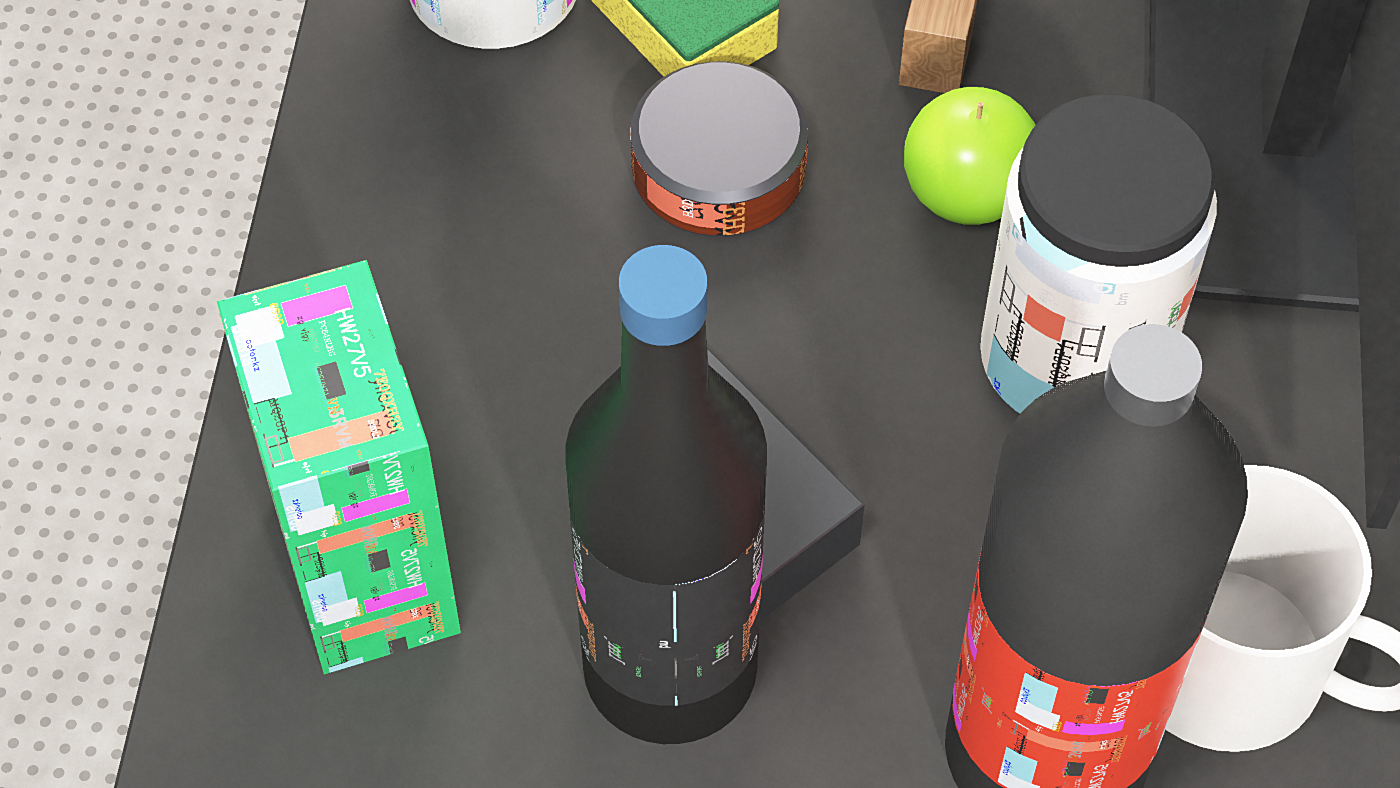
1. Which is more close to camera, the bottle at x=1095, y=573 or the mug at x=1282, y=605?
the bottle
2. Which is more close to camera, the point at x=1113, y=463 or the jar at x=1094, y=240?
the point at x=1113, y=463
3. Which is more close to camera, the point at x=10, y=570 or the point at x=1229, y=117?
the point at x=1229, y=117
